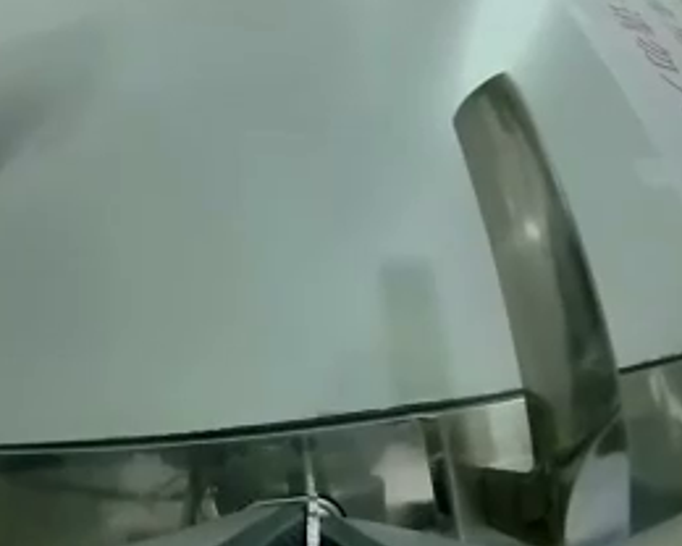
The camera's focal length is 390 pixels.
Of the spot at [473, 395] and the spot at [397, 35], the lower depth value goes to the spot at [473, 395].
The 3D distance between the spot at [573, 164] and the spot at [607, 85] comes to 3.8 in.
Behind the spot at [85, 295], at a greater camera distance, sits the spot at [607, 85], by 3.4 in.
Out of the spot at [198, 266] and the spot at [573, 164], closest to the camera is the spot at [198, 266].
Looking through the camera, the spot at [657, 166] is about 8.3 in away.
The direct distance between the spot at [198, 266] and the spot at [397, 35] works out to 7.4 in.
